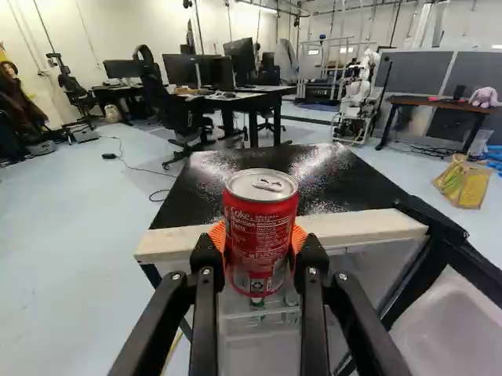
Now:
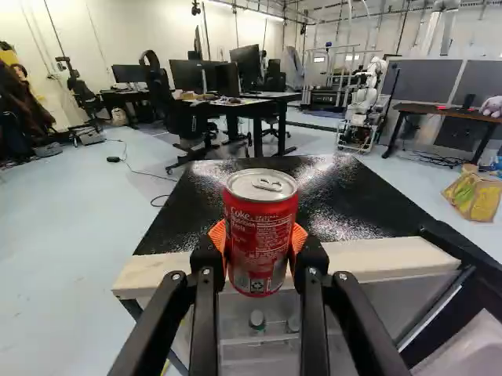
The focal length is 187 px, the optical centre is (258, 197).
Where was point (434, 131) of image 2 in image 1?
[426, 122]
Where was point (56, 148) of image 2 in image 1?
[50, 146]
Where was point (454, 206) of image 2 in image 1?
[444, 194]
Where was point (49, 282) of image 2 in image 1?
[54, 276]
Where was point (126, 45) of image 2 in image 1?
[117, 39]
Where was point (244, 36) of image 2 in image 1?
[237, 29]
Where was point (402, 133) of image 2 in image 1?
[395, 125]
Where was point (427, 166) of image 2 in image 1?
[418, 157]
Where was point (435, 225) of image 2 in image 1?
[409, 198]
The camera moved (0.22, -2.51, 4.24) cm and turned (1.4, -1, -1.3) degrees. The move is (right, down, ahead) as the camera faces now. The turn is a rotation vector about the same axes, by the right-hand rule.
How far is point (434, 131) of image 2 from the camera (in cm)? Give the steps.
Match in image 1: (426, 122)
Lens distortion: too large to triangulate
Estimated depth ≈ 250.7 cm
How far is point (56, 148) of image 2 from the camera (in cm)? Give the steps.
Match in image 1: (50, 146)
Lens distortion: too large to triangulate
Estimated depth ≈ 299.6 cm
